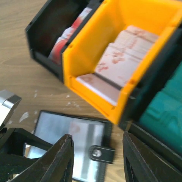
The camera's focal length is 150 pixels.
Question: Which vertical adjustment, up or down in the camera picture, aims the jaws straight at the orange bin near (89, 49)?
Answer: Up

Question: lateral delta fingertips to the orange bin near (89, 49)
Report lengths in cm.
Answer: 1.4 cm to the left

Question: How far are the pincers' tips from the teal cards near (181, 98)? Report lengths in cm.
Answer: Approx. 16.6 cm

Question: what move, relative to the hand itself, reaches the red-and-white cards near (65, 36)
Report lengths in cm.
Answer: 7.4 cm to the left, then 3.6 cm up, then 28.2 cm forward

